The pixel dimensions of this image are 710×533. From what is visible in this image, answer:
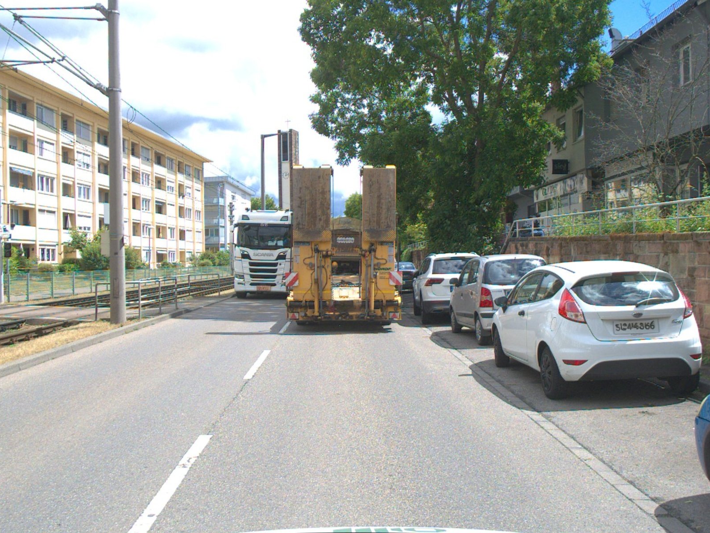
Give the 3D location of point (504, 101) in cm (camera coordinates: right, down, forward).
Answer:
(526, -551, 2519)

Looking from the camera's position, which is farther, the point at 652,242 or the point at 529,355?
the point at 652,242

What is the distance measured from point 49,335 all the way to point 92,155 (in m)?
52.0

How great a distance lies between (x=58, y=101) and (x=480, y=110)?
44.3 metres

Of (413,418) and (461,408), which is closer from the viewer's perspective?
(413,418)

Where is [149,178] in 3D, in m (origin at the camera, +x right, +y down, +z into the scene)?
(-22.57, -9.21, 78.62)

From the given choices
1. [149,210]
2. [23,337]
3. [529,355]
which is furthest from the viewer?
[149,210]

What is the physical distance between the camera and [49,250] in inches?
2251

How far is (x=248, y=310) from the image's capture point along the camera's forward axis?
22772mm

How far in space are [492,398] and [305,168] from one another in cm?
825

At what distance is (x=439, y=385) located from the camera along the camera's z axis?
29.4ft

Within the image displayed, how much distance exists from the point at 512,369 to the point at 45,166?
5451cm

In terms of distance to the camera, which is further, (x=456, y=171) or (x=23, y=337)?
(x=456, y=171)

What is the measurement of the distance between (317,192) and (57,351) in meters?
6.00

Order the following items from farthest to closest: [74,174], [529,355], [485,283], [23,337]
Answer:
[74,174] > [23,337] > [485,283] > [529,355]

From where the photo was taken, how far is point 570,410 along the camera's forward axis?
750 centimetres

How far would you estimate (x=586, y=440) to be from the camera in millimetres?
6291

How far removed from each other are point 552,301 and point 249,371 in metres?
4.25

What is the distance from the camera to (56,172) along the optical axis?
192 ft

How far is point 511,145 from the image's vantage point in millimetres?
24436

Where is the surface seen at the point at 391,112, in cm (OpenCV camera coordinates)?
(175, -702, 3424)

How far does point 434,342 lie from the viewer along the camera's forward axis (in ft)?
45.2

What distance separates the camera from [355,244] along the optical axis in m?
26.4
